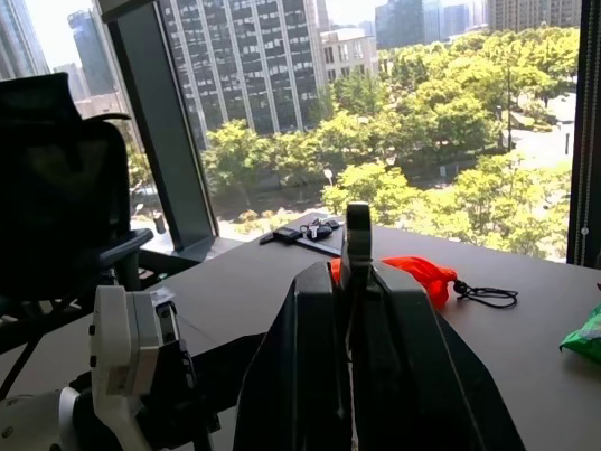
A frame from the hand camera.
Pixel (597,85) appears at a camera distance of 0.692 m.
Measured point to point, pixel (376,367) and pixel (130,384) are 0.187 m apart.
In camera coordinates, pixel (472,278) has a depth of 0.567 m.
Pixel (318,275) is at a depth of 0.083 m.
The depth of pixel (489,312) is 0.494 m.
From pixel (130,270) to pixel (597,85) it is 0.939 m.
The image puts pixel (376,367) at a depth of 0.066 m.
